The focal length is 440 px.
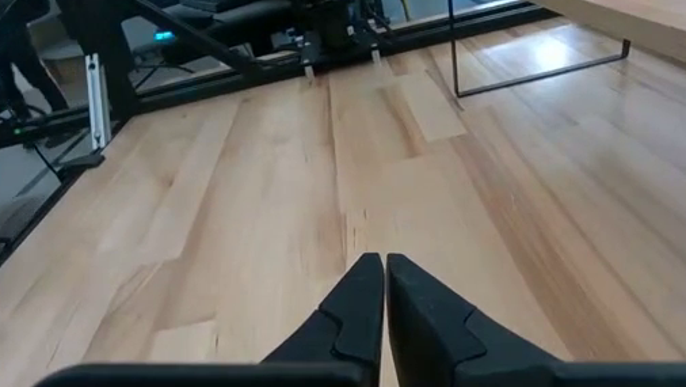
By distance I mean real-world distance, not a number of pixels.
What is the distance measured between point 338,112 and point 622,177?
32.5cm

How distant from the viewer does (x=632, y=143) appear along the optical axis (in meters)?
0.362

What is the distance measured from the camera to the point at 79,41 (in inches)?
25.74

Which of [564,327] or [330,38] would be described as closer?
[564,327]

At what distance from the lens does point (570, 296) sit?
25.4 centimetres

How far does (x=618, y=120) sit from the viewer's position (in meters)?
0.396

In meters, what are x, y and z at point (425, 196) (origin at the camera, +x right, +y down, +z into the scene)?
(0.069, 0.002, 0.366)

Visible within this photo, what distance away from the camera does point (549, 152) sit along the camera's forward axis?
1.240 ft

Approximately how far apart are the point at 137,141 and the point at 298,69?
0.265 m

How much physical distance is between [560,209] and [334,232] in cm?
17.0

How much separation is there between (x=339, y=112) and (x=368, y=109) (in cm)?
3.7

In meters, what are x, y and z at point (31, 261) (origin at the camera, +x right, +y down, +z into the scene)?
(-0.296, 0.065, 0.419)

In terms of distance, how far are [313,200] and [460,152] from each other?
0.471 ft

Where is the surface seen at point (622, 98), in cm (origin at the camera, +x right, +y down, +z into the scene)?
(27.6, -9.3, 42.6)

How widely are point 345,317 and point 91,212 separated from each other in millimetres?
488

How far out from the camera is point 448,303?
0.253ft

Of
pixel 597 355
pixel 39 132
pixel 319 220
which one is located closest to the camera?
pixel 597 355

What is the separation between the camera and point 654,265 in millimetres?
258

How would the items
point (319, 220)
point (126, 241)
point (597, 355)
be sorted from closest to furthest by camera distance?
point (597, 355) < point (319, 220) < point (126, 241)

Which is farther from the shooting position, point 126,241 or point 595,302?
point 126,241

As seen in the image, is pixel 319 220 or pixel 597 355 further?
pixel 319 220

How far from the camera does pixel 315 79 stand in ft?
2.223

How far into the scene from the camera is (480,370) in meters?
0.055
